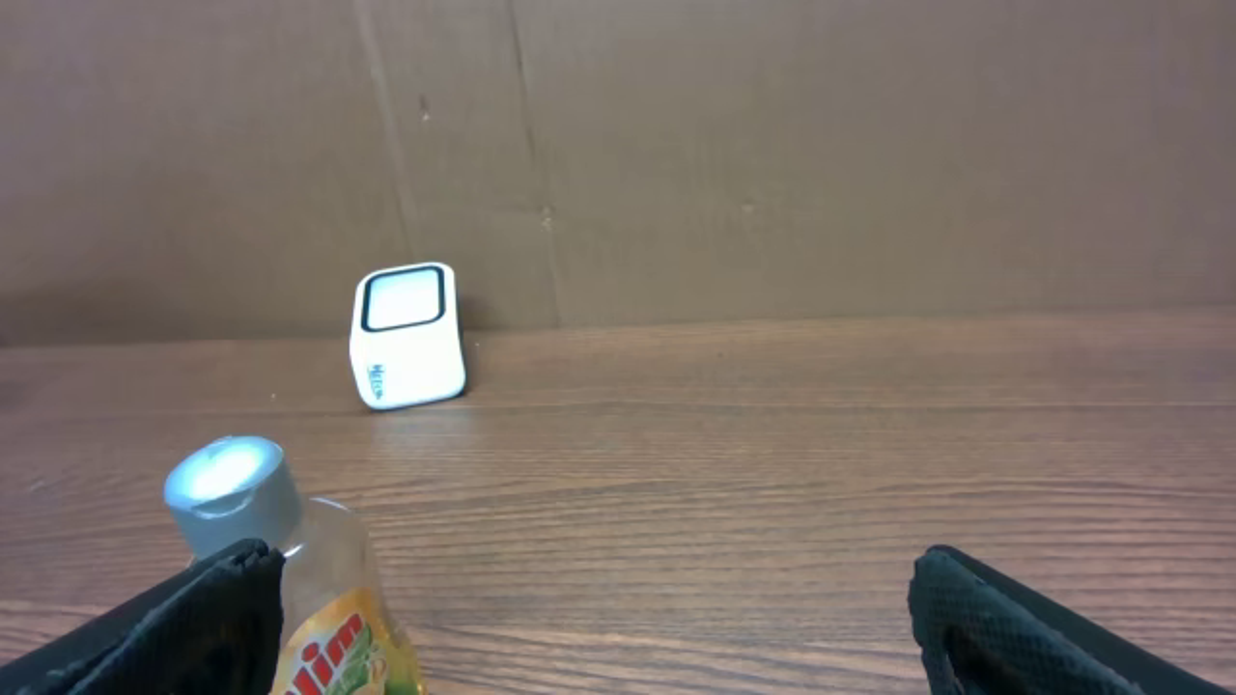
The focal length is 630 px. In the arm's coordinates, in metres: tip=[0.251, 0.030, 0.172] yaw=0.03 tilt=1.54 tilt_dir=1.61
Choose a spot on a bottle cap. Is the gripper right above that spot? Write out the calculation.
Bottle cap: pixel (228, 489)
Where the gripper would land: below the image
Error right in the image ≈ -0.116 m
Error up in the image ≈ 0.073 m
Image right, in the arm's axes = (cos(yaw), sin(yaw)) = (cos(0.03), sin(0.03)) = (1.000, 0.030)
Image up, in the arm's axes = (-sin(yaw), cos(yaw)) = (-0.030, 1.000)
Move = error right * image right + error up * image up = -0.116 * (1.000, 0.030) + 0.073 * (-0.030, 1.000) = (-0.118, 0.070) m
Target = tip + move = (0.251, 0.030) + (-0.118, 0.070) = (0.133, 0.100) m
Distance to move = sqrt((-0.118)^2 + 0.070^2) = 0.137 m
Lined up (within 0.02 m)? 0.137 >= 0.02, so no
